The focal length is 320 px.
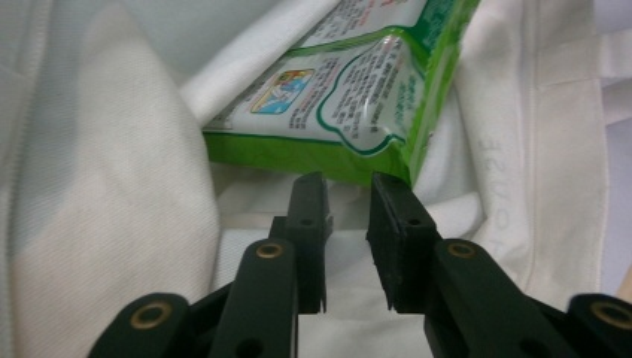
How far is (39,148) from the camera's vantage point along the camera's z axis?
89 mm

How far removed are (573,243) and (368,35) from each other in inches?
4.75

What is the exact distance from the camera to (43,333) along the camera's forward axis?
0.275 ft

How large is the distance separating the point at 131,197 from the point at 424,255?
8.5 centimetres

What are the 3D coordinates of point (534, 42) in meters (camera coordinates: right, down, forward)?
(0.125, -0.078, 0.184)

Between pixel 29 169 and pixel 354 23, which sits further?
pixel 354 23

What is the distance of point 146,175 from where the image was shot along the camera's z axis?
10.2cm

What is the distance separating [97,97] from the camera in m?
0.102

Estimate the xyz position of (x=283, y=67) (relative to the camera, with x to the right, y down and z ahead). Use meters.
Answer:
(-0.014, -0.049, 0.144)

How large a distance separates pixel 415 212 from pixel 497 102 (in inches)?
4.42

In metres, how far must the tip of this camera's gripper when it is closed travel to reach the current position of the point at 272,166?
0.038

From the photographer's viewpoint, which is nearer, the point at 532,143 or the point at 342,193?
the point at 342,193

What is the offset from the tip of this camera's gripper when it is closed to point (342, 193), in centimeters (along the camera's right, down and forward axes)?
(0.1, -0.2, 1.9)

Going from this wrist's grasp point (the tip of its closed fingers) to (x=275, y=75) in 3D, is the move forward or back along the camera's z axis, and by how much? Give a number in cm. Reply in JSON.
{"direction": "forward", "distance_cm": 2.9}

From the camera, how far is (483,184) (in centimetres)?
13.2

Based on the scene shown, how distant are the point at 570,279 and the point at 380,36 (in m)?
0.122

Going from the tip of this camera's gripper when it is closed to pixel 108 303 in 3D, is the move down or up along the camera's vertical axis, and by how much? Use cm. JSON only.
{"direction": "down", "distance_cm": 2.8}

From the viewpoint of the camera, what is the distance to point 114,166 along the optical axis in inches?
3.89

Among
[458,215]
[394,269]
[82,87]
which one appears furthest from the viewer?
[458,215]

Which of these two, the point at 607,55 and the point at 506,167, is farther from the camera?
the point at 607,55

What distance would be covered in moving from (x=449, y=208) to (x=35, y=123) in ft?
0.455

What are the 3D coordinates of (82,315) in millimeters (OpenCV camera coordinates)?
(-64, 37, 88)

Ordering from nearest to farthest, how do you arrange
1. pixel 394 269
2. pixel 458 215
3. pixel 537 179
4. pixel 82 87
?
pixel 394 269 < pixel 82 87 < pixel 458 215 < pixel 537 179

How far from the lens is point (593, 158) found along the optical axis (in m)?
0.144

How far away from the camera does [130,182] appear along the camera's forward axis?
100 mm

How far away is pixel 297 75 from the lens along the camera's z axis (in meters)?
0.136

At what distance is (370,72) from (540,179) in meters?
0.105
